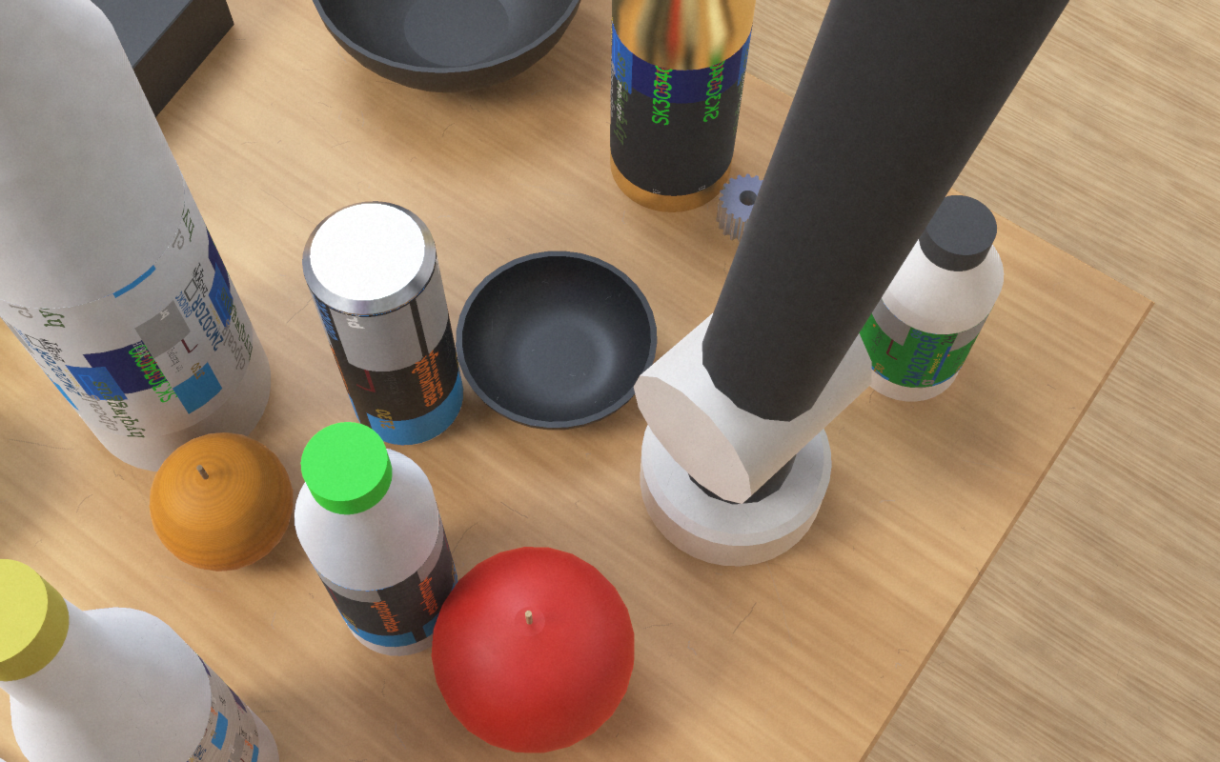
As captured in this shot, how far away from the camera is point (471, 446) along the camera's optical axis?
64.5 centimetres

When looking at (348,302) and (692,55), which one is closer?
(348,302)

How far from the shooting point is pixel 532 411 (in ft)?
2.117

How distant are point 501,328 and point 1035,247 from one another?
0.910 feet

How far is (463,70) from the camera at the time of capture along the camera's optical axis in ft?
2.234

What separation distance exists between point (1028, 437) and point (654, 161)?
0.739 ft

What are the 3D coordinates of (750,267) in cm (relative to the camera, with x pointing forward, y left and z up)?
(43.2, -4.5, 3.6)

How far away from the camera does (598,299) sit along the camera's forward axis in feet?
2.203

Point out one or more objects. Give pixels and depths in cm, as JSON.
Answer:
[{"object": "bowl", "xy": [556, 339], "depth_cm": 66.7}]

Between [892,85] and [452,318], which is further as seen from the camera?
[452,318]

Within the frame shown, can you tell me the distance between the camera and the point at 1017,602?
1.406 meters

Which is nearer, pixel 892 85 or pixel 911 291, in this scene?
pixel 892 85

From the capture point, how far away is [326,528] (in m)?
0.490

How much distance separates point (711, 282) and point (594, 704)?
0.242 metres

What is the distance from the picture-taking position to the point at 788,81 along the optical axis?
67.33 inches

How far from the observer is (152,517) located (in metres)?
0.585

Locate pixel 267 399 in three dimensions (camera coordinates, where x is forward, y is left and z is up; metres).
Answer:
(0.654, 0.165, -0.009)

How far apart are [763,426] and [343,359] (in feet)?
0.604
